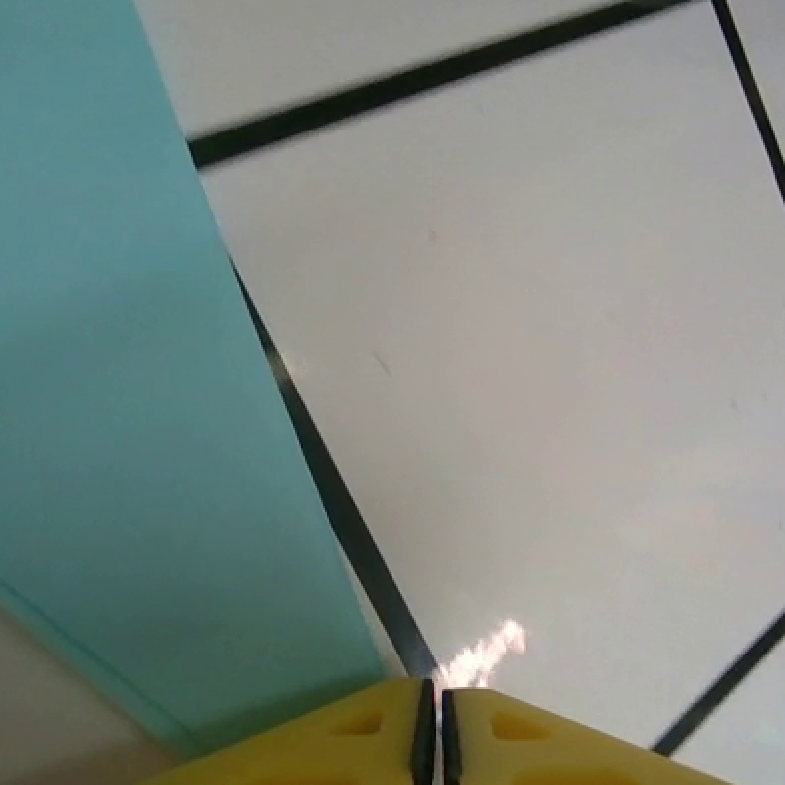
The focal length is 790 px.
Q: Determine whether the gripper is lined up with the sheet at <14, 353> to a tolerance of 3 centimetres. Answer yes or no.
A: no
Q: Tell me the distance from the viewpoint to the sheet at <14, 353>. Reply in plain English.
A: Seen from the camera, the sheet at <14, 353> lies at a depth of 7.7 centimetres.
